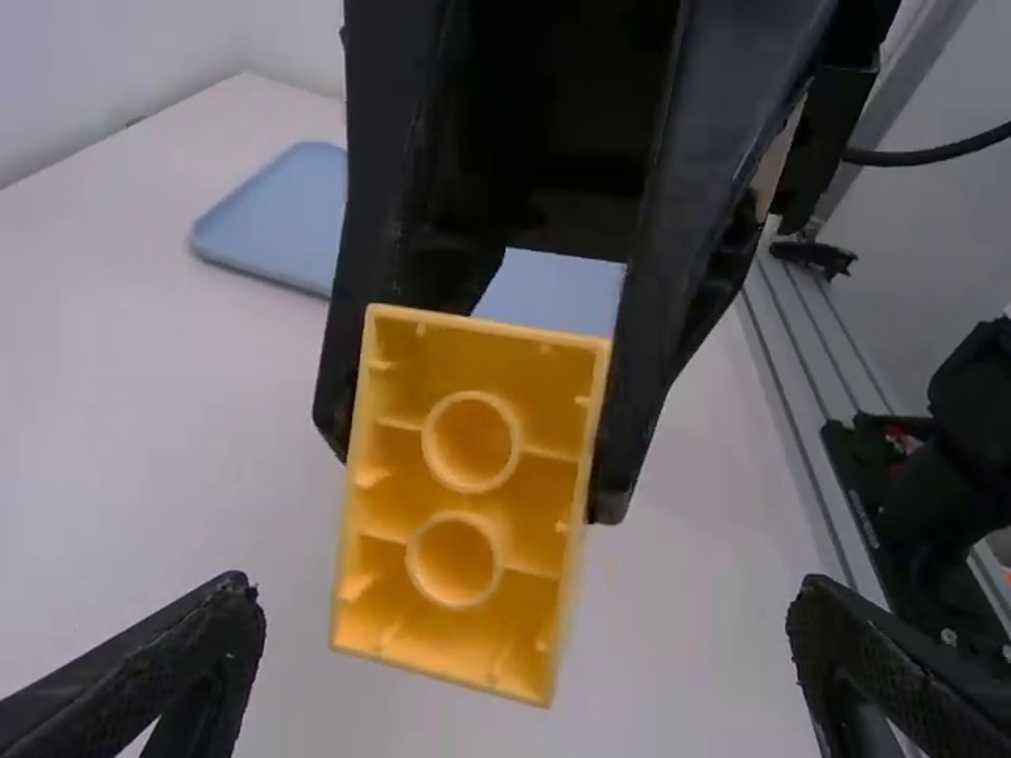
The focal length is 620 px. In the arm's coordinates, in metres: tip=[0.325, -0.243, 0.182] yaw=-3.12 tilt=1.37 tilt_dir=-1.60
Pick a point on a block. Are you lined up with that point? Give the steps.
Block: pixel (462, 502)
Where the gripper would land if it went straight down: (522, 608)
Error right in the picture: about -0.013 m
Error up in the picture: about 0.001 m
Picture right, in the arm's axes = (cos(yaw), sin(yaw)) = (cos(-3.12), sin(-3.12)) = (-1.000, -0.022)
Picture up, in the arm's axes = (-sin(yaw), cos(yaw)) = (0.022, -1.000)
Move = error right * picture right + error up * picture up = -0.013 * (-1.000, -0.022) + 0.001 * (0.022, -1.000) = (0.013, -0.001) m
New position = tip + move = (0.325, -0.243) + (0.013, -0.001) = (0.338, -0.244) m
Length of the move = sqrt(0.013^2 + (-0.001)^2) = 0.013 m
Lined up (within 0.02 m)? 0.013 < 0.02, so yes
